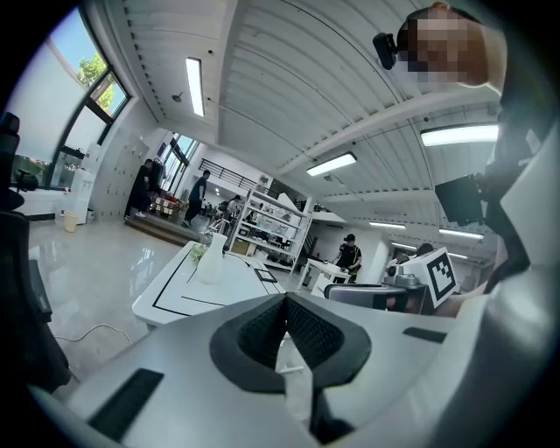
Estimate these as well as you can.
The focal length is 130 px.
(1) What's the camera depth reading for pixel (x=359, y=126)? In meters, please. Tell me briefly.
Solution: 1.39 m, roughly.
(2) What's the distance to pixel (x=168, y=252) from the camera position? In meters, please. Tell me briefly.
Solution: Around 2.06 m.
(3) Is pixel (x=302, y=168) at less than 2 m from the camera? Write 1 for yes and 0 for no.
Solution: 0
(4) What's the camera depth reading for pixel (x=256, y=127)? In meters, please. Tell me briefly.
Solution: It's 2.28 m away.
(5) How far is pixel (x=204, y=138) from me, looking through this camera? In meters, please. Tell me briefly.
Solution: Estimated at 2.80 m.
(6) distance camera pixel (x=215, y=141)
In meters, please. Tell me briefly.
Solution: Looks like 2.85 m.
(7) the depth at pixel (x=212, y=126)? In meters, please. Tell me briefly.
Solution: Estimated at 2.56 m.
